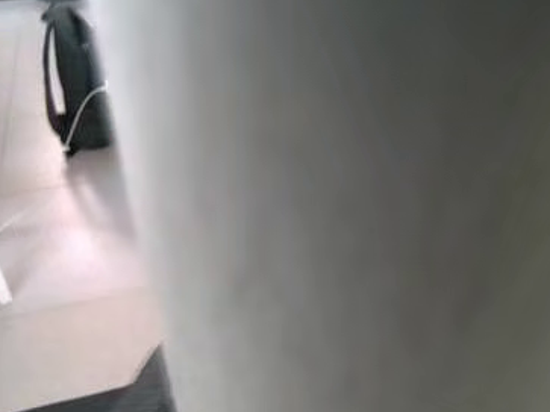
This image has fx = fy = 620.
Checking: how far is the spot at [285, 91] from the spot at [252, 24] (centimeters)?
approximately 0.5 cm
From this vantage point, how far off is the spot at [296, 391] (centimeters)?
approximately 5.3 cm
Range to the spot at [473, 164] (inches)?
approximately 1.7 in
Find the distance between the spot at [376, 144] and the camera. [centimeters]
approximately 4.3 cm
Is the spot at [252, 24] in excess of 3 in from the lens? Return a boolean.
false
